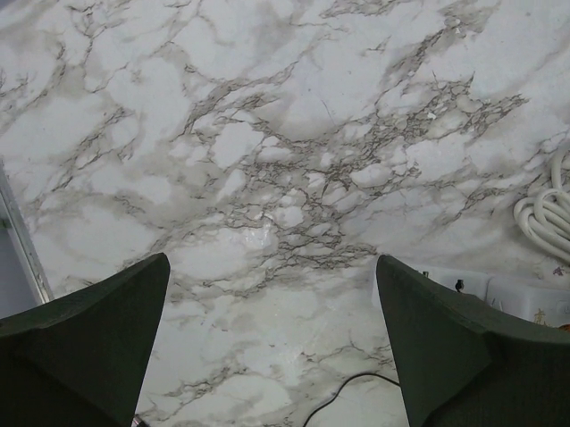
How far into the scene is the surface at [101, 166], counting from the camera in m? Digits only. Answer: 0.394
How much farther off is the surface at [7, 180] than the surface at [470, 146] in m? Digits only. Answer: 0.066
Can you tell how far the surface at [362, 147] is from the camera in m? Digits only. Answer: 0.358
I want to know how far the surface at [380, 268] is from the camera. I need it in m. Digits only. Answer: 0.148
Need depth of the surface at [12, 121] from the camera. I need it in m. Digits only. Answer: 0.406
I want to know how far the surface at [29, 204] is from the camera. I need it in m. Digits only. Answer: 0.406
